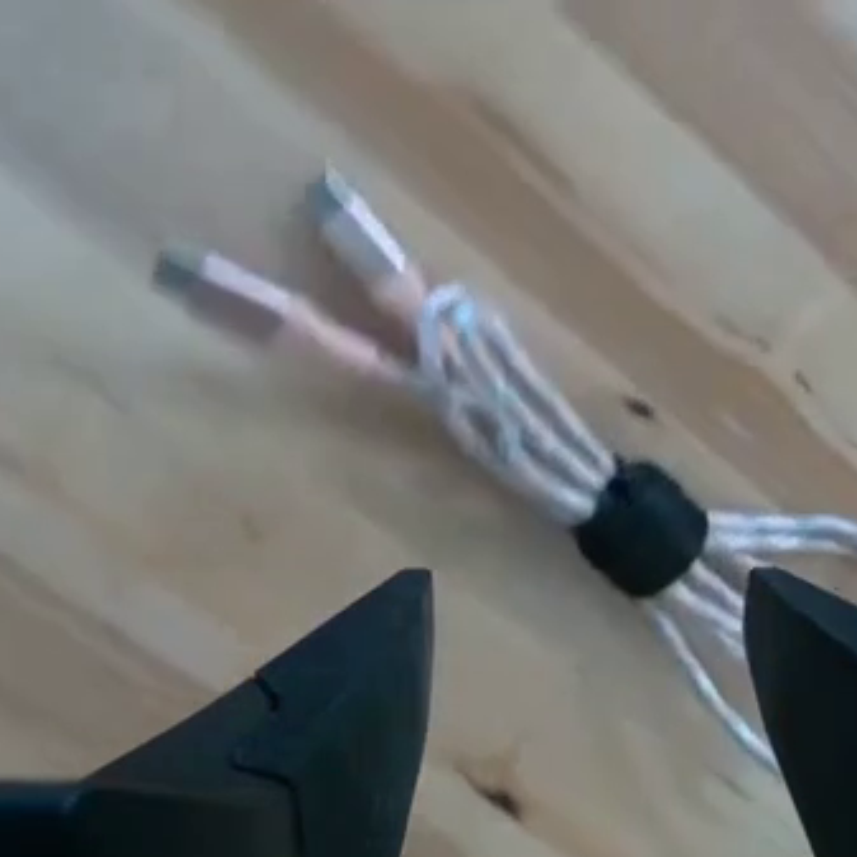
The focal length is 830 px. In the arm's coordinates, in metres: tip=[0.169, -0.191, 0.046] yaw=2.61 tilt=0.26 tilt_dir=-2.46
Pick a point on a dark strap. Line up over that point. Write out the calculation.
Dark strap: pixel (642, 537)
Going straight down, the gripper lands at: (559, 527)
Gap right in the image ~ 0.015 m
Gap up in the image ~ -0.002 m
Image right, in the arm's axes = (cos(yaw), sin(yaw)) = (cos(2.61), sin(2.61)) = (-0.862, 0.507)
Image up, in the arm's axes = (-sin(yaw), cos(yaw)) = (-0.507, -0.862)
Move = gap right * image right + gap up * image up = 0.015 * (-0.862, 0.507) + (-0.002) * (-0.507, -0.862) = (-0.012, 0.009) m
New position = tip + move = (0.169, -0.191) + (-0.012, 0.009) = (0.157, -0.182) m
Length of the move = sqrt((-0.012)**2 + 0.009**2) = 0.015 m
Already lined up (within 0.02 m)? 0.015 < 0.02, so yes
